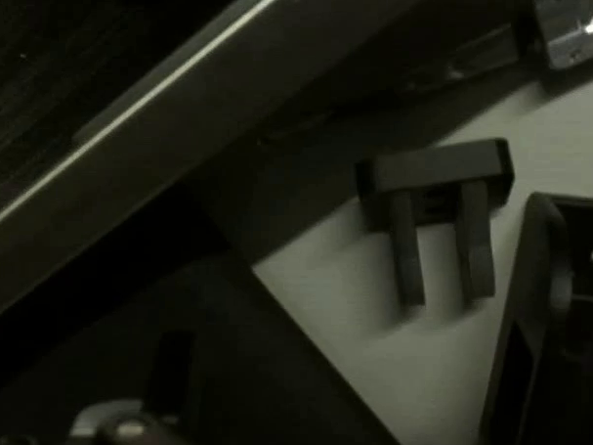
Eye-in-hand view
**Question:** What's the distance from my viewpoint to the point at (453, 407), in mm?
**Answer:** About 236 mm

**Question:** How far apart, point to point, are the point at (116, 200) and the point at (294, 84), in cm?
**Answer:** About 4.4 cm

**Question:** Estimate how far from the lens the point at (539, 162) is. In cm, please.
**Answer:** About 21.2 cm

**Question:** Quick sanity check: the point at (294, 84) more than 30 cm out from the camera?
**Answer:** Nope

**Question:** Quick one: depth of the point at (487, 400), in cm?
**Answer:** About 23.2 cm

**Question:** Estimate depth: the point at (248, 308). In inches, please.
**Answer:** About 8.2 in

